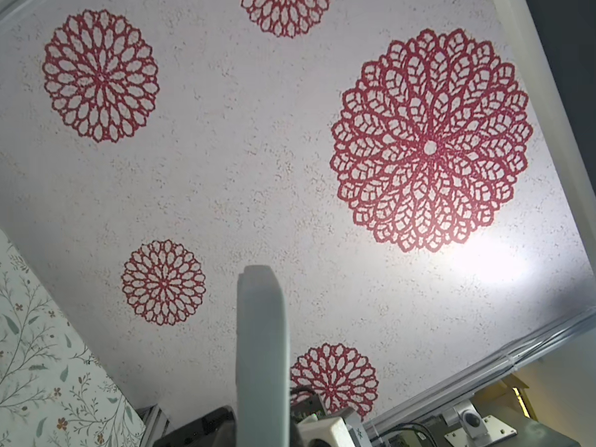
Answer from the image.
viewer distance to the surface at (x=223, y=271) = 0.675 m
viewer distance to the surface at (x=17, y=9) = 0.553 m
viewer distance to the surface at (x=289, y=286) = 0.697 m
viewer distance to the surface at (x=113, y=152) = 0.615 m
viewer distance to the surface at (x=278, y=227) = 0.676 m
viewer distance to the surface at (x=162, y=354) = 0.682 m
